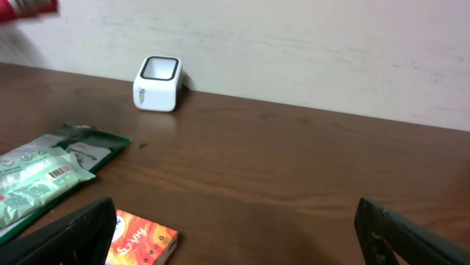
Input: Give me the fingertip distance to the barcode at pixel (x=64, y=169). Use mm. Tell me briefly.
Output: 288 mm in a straight line.
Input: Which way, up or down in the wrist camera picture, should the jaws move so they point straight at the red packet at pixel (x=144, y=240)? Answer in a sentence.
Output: Go down to aim at the red packet at pixel (x=144, y=240).
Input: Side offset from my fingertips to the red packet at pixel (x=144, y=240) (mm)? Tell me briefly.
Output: From here, 83 mm left.
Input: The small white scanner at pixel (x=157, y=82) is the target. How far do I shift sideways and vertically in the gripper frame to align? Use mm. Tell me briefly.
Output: Go 156 mm left and 38 mm down.
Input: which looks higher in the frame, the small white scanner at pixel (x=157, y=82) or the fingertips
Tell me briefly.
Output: The small white scanner at pixel (x=157, y=82) is higher in the frame.
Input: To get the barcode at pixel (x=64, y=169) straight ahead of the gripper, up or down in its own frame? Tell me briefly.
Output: Shift down.
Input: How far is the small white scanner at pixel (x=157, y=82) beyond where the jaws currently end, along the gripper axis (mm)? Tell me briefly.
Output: 408 mm.
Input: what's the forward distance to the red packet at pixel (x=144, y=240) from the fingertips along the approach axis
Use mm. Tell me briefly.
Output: Around 87 mm forward.
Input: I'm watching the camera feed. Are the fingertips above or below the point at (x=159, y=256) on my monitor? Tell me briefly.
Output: In the shot, the fingertips are above the point at (x=159, y=256).
